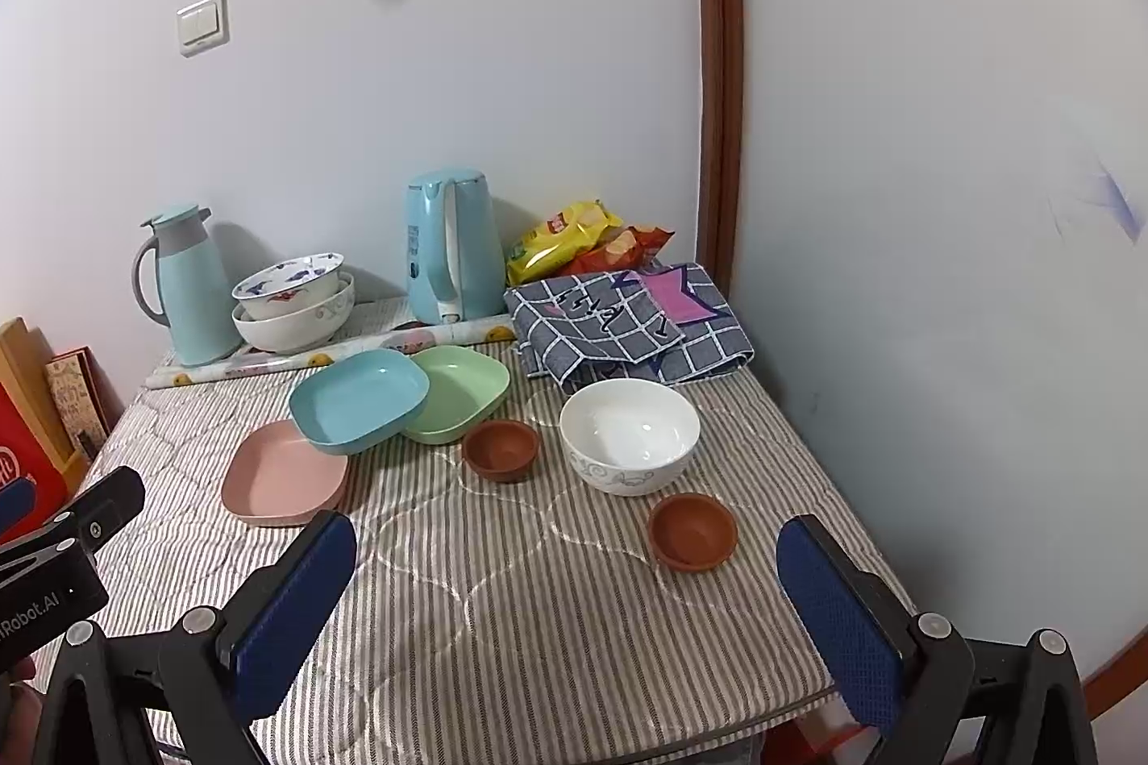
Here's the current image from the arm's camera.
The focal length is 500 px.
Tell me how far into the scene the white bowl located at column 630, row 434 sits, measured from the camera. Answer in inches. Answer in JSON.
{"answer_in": 18.5}
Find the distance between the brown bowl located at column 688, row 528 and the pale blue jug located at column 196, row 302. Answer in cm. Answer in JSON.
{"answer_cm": 72.6}
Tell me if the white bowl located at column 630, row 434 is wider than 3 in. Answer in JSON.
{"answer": true}
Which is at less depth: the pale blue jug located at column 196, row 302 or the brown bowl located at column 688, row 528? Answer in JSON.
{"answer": "brown bowl"}
